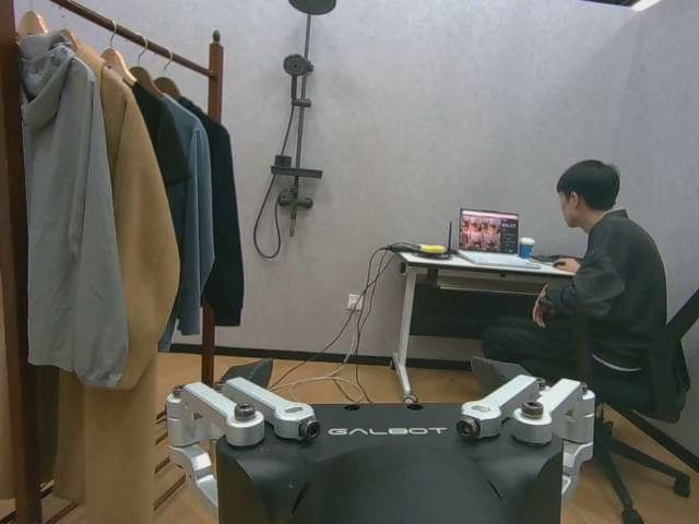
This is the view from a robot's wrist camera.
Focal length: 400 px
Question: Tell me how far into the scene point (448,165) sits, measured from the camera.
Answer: 2.06 m, roughly.

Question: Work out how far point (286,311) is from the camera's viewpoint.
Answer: Approximately 2.17 m.

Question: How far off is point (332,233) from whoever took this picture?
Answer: Around 2.09 m.

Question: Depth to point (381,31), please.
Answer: 1.91 m from the camera.

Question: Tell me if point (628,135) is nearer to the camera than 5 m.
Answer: yes

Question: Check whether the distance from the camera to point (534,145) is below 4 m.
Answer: yes

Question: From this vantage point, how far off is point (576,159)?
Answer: Approximately 2.09 m.

